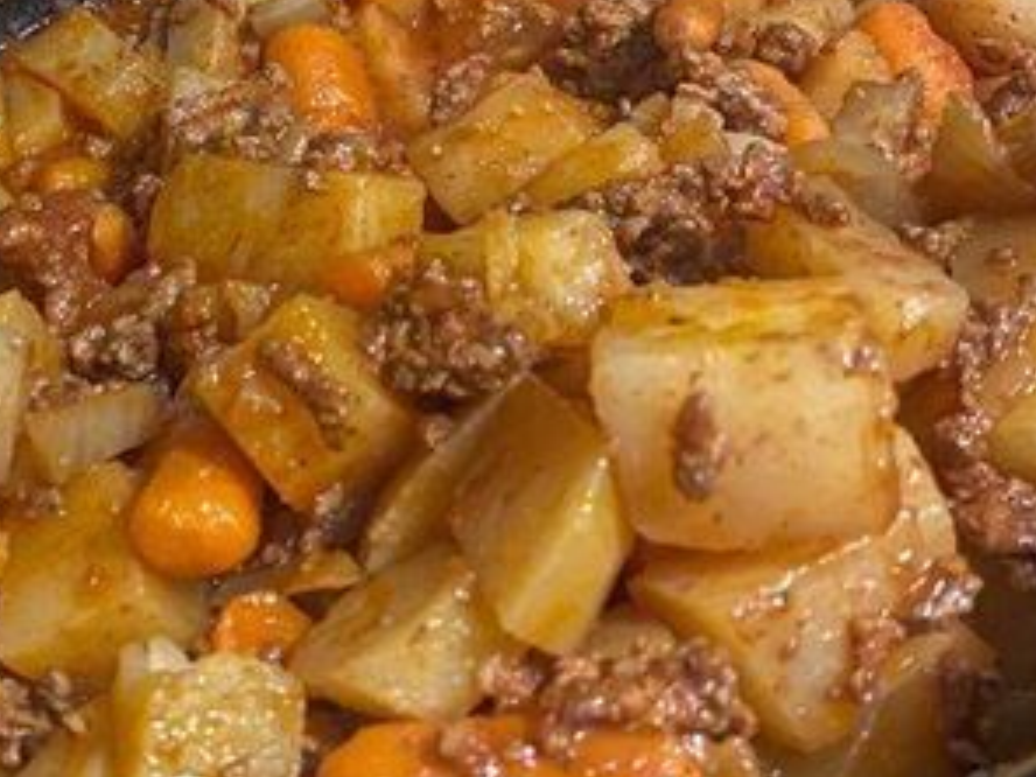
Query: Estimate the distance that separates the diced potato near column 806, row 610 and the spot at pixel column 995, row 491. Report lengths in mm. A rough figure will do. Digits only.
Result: 44
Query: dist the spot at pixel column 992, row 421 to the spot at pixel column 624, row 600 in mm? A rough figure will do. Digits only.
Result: 62
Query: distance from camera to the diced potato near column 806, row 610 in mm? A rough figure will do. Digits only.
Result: 405
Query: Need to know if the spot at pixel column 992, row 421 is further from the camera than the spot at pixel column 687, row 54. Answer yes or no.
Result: no
